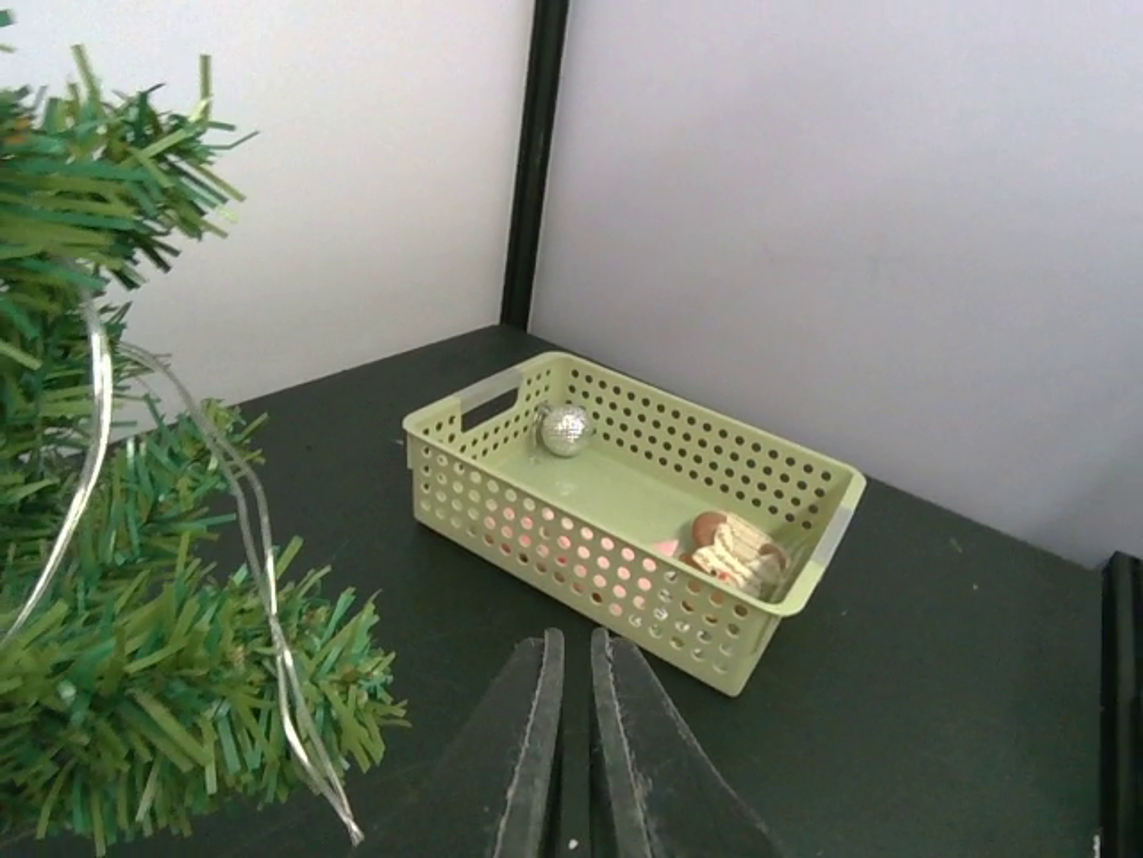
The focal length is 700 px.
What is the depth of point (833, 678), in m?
0.461
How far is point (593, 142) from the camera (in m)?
0.834
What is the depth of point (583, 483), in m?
0.614
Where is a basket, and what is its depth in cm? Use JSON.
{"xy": [574, 526], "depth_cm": 44.2}
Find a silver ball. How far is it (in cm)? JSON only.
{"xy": [565, 428], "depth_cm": 62.5}
